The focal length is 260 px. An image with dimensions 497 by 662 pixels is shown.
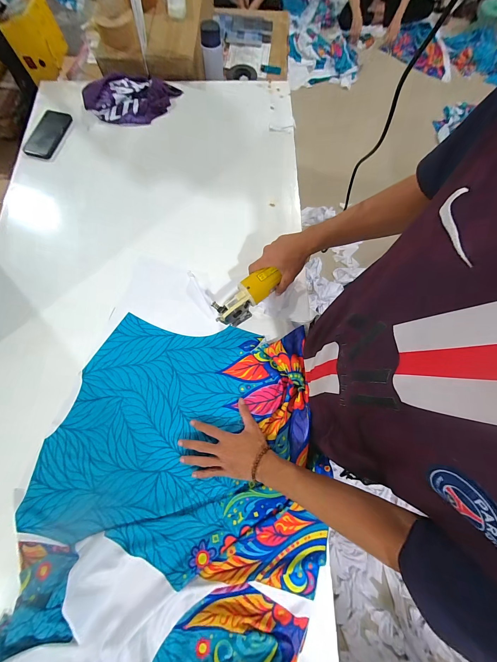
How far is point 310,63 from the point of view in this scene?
1971mm

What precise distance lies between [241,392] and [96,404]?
30.6 centimetres

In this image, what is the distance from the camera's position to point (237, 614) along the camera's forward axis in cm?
45.4

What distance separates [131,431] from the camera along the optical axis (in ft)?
1.769

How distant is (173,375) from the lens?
0.579m

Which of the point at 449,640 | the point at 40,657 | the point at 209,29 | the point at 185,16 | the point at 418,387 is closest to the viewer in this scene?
the point at 418,387

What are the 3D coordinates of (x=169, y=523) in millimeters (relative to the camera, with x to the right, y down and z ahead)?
(-146, 358, 486)

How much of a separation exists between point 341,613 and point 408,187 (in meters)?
1.530

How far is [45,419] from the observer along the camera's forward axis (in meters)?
0.543

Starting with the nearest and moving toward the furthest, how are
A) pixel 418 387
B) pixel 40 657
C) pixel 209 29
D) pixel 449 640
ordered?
pixel 418 387, pixel 449 640, pixel 40 657, pixel 209 29

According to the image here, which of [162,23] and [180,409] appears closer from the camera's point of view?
[180,409]

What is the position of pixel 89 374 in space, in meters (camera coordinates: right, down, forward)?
(-0.348, 0.095, 0.574)

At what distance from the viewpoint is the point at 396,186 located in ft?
1.358

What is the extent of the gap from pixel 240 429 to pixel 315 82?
244.5cm

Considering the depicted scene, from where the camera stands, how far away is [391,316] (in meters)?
0.268

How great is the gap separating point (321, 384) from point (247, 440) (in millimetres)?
180

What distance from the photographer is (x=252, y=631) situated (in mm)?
447

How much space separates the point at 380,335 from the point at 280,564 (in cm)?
46.8

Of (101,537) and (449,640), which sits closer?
(449,640)

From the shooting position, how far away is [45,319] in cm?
62.8

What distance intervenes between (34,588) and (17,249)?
73.1cm

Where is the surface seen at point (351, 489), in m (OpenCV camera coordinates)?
(0.161, 0.249, 0.411)

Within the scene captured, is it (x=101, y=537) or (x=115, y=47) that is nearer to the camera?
(x=101, y=537)
